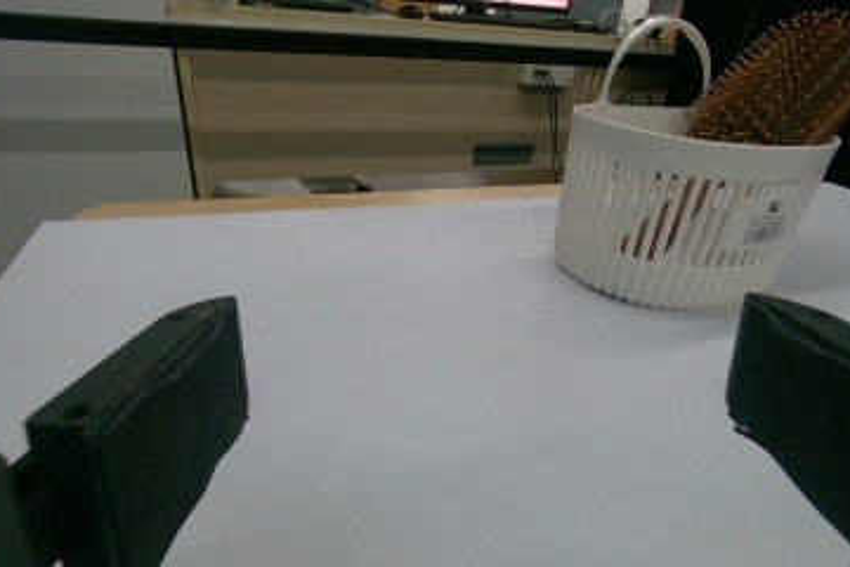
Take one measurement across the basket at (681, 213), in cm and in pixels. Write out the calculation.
True span ≈ 14.4 cm
Edge pixels: (573, 121), (794, 232)
Apparent span = √((794 − 573)² + (232 − 121)²) = 247 px
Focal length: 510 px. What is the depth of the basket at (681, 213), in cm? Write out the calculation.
Depth = focal length × true span / apparent span = 510 × 14.4 / 247 = 29.7 cm
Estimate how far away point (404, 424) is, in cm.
20.8
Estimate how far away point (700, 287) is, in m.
0.295
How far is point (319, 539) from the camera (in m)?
0.160
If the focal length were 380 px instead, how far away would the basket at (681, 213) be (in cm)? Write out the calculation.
Depth = focal length × true span / apparent span = 380 × 14.4 / 247 = 22.2 cm
